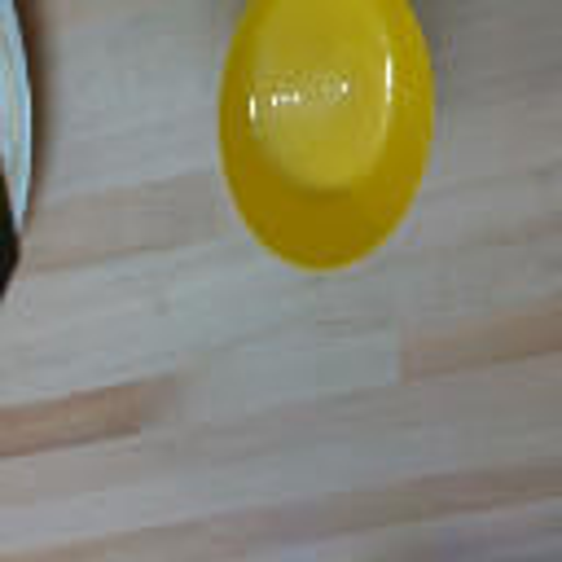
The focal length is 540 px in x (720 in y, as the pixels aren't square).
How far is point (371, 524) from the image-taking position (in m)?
0.452

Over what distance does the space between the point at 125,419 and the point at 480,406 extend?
26.8 cm

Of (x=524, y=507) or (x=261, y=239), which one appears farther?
(x=524, y=507)

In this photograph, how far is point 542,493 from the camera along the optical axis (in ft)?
1.444

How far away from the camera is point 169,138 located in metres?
0.334

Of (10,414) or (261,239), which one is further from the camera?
(10,414)

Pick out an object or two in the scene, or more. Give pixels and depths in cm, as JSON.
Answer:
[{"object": "yellow bowl", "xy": [327, 129], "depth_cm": 33.1}]

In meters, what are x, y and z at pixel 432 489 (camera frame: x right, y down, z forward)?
(0.121, 0.126, 0.438)

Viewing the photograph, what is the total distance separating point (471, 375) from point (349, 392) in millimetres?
90

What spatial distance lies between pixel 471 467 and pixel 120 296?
28.5cm

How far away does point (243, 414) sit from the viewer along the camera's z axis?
0.411m

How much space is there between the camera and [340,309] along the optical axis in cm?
37.8

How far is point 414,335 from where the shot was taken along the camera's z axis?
386 mm

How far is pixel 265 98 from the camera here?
0.324 metres

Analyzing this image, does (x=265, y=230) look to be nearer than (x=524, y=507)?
Yes

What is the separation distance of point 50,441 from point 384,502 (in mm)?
265

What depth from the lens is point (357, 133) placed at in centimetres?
33.1

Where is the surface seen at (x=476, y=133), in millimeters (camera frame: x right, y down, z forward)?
(119, -67, 333)
